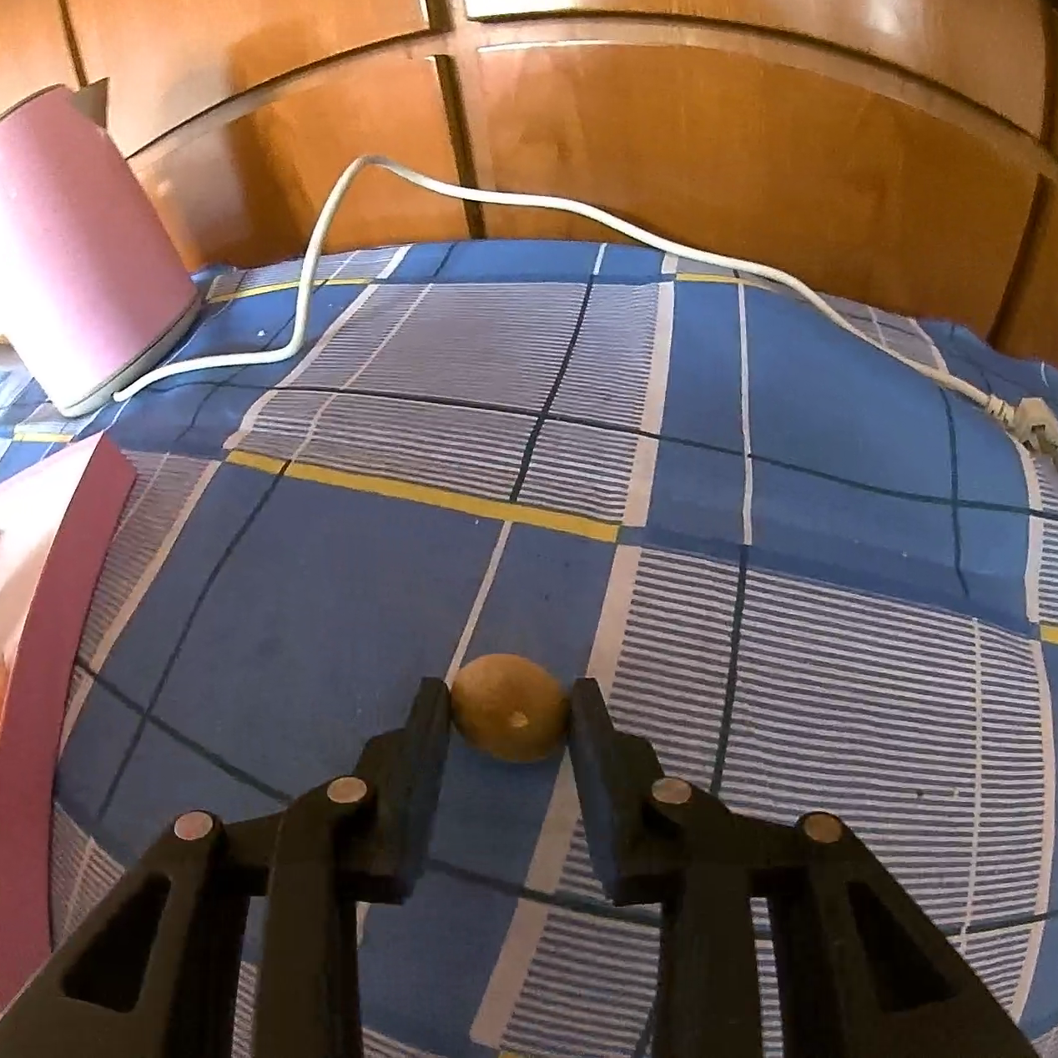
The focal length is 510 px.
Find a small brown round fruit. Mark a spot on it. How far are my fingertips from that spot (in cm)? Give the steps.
Where the fingertips would meet: at (510, 698), depth ~ 12.9 cm
Small brown round fruit: at (511, 709), depth ~ 11.1 cm
Ahead = object depth - fingertip depth = 11.1 - 12.9 = -1.8 cm
Right of the fingertips ~ 0.0 cm
Down from the fingertips ~ -0.3 cm
Straight-line distance = sqrt(ahead**2 + right**2 + down**2) = sqrt((-1.8)**2 + 0.0**2 + (-0.3)**2) = 1.8 cm
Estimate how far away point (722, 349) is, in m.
0.199
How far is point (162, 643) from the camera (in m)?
0.152
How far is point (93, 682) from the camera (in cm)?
14.3
